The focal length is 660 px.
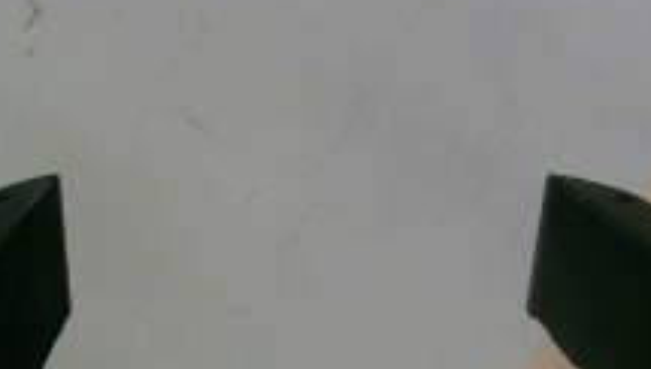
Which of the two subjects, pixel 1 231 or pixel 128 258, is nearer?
pixel 1 231

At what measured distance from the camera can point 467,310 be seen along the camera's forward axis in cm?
30.3

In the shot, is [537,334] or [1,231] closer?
[1,231]

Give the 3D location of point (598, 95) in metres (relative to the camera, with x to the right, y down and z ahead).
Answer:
(0.117, -0.039, 0.304)

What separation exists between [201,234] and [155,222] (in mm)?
22

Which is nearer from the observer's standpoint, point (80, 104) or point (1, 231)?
point (1, 231)

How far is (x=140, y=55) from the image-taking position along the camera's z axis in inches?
11.77

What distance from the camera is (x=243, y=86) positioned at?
30.0 cm

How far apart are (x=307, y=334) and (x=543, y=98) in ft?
0.486

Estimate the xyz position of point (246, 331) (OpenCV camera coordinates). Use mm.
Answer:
(-37, 68, 301)

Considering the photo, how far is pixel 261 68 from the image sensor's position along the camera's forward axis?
30.0cm

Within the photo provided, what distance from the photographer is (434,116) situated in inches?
11.89

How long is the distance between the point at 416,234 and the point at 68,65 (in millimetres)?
180

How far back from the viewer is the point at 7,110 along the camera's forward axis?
11.73 inches

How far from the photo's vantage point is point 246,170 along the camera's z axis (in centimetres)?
30.1

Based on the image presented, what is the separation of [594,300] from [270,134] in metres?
0.216

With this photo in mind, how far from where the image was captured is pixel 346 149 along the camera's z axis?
0.301 m

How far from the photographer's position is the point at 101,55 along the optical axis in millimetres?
298

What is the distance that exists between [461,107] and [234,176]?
0.348ft

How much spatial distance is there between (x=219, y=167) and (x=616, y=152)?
174mm

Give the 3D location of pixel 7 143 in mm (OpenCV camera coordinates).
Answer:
(-152, -20, 298)
